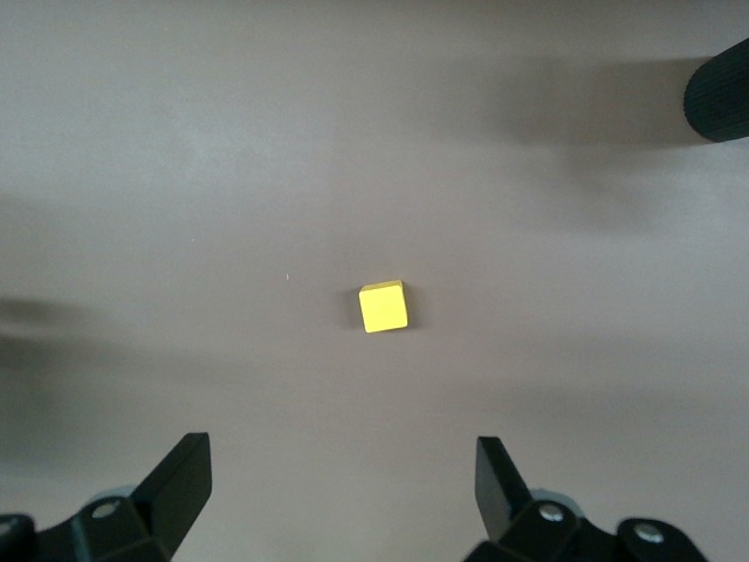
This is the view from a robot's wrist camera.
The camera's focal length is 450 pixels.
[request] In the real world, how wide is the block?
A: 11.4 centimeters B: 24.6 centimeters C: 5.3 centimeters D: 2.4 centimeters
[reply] C
